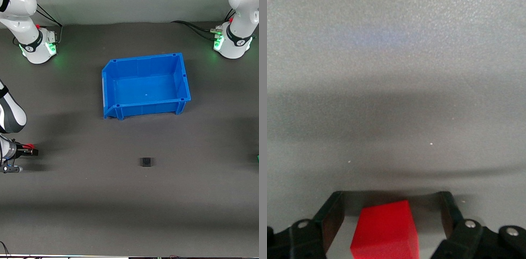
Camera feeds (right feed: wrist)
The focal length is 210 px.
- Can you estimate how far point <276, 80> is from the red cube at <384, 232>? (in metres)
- 0.108 metres
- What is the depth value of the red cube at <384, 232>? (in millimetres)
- 119 millimetres
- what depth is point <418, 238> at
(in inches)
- 5.9 inches
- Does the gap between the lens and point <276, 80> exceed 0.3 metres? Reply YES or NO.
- NO
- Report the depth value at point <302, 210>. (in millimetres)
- 146 millimetres
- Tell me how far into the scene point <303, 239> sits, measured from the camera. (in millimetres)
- 98 millimetres
